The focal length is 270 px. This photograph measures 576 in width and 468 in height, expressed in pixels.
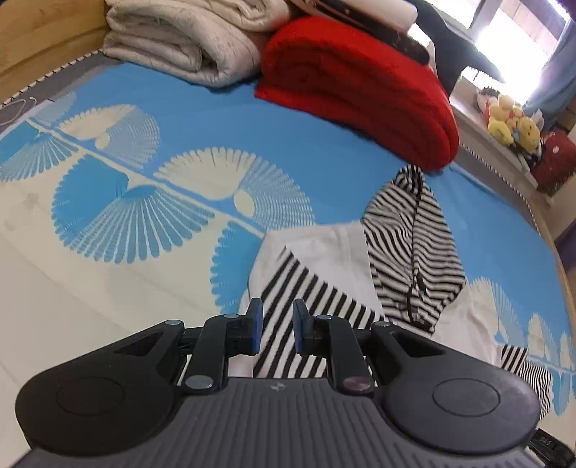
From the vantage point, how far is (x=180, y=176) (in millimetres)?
417

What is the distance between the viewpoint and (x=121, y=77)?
56.0 cm

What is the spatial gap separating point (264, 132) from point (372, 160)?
277 mm

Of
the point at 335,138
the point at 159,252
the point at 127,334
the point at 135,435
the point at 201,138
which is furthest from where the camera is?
the point at 335,138

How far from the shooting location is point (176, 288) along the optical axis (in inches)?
12.15

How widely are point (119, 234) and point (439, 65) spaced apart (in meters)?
0.969

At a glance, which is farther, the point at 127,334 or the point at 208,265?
the point at 208,265

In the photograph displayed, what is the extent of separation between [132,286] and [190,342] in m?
0.257

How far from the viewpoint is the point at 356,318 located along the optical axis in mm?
351

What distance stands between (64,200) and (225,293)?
307mm

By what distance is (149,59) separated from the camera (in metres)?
0.601

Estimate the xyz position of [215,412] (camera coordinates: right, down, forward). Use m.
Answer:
(-0.015, 0.039, 0.049)

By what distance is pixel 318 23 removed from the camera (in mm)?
521

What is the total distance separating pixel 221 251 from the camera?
0.360 meters

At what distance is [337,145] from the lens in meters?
0.621

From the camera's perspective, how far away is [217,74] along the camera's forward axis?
0.587m

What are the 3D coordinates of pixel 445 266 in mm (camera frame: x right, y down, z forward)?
(311, 56, 443)

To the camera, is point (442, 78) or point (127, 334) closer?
point (127, 334)

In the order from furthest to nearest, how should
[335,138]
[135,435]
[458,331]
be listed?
[335,138], [458,331], [135,435]

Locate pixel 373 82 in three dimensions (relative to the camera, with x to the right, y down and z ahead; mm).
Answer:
(217, -377, 542)

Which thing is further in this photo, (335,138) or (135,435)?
(335,138)

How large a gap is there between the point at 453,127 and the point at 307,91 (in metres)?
0.414

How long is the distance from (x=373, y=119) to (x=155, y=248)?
0.609 meters
